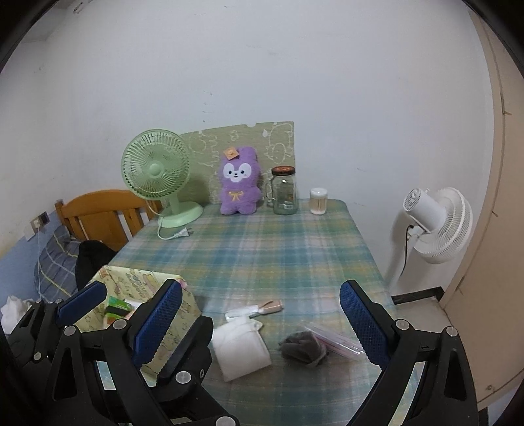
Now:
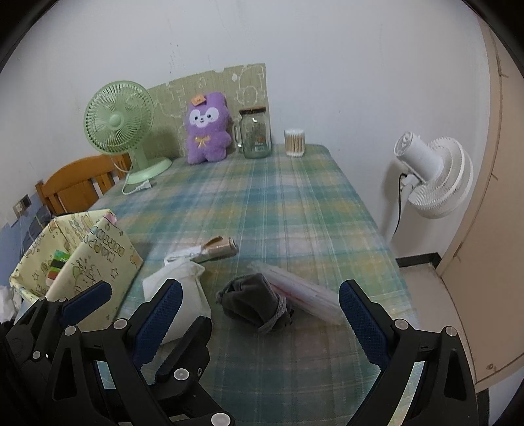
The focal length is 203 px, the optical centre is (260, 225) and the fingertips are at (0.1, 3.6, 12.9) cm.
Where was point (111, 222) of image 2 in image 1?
[182, 287]
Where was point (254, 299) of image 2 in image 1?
[308, 348]
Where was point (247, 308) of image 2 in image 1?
[303, 354]
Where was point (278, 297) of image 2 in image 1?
[321, 345]
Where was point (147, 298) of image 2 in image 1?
[216, 346]
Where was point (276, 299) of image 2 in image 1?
[320, 347]
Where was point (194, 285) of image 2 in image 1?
[256, 338]
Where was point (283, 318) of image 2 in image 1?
[324, 358]
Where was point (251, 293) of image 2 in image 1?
[307, 345]
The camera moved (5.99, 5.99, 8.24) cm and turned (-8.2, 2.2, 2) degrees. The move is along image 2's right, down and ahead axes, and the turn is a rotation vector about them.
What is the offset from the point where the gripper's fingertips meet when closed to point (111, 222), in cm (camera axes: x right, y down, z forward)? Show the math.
Match in image 1: (182, 287)
Lens distortion: too large to triangulate
Depth by eye ~ 20.1 cm
Right of the camera ~ -18.5 cm
Down from the camera ~ -0.4 cm
From the fingertips = (right, down, depth) - fingertips = (-18.5, -0.4, 20.1) - (0.1, 3.6, 12.9) = (-18.6, -4.0, 7.2) cm
Between the fingers? no
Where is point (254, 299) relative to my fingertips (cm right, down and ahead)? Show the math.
Match in image 1: (308, 348)
Lens distortion: too large to triangulate
Depth by eye ~ 14.5 cm
Right of the camera ~ -0.5 cm
Down from the camera ~ 5.5 cm
From the fingertips = (right, down, depth) - fingertips = (-0.5, 5.5, 14.5) - (0.1, 3.6, 12.9) = (-0.6, 1.9, 1.6) cm
Between the fingers? no
